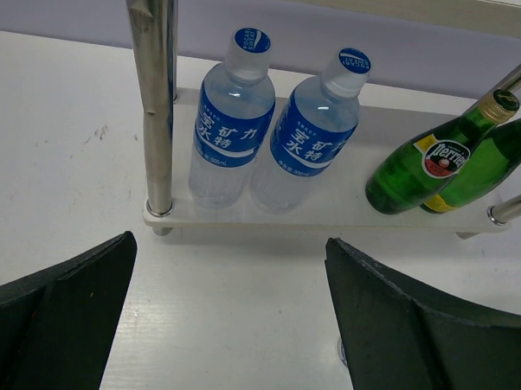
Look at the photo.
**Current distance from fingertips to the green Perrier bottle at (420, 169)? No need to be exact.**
about 11 in

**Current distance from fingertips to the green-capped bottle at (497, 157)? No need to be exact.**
about 14 in

